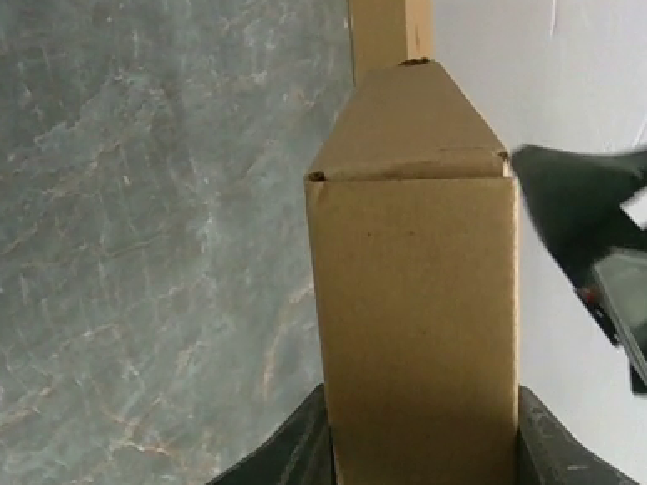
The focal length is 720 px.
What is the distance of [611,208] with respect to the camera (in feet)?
1.282

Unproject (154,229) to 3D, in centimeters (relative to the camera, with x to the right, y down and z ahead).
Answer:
(-8.6, -0.6, 39.7)

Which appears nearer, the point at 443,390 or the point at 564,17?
the point at 443,390

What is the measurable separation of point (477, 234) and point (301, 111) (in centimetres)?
47.0

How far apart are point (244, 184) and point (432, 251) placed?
0.385 metres

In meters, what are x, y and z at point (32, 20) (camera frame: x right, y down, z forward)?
(-0.115, -0.088, 0.319)

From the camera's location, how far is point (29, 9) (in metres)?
0.318

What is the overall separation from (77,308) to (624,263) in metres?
0.244

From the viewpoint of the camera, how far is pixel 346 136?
128 millimetres

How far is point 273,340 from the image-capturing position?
535mm

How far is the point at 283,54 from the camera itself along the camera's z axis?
0.533 metres

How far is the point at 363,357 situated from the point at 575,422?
31.06 inches

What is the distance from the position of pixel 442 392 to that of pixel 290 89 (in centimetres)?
45.6

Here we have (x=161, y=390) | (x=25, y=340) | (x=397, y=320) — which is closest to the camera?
(x=397, y=320)

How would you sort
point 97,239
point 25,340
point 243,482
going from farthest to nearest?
point 97,239, point 25,340, point 243,482

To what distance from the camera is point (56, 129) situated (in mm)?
333

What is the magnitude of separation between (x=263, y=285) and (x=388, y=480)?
40.1 cm

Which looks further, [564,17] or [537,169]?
[564,17]

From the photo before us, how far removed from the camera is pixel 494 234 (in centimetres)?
10.6

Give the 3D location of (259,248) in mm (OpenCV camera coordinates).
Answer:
(-41, 5, 508)

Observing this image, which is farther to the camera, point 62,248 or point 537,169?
point 537,169

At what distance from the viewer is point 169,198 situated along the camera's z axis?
0.409 meters

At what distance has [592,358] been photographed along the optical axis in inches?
31.29
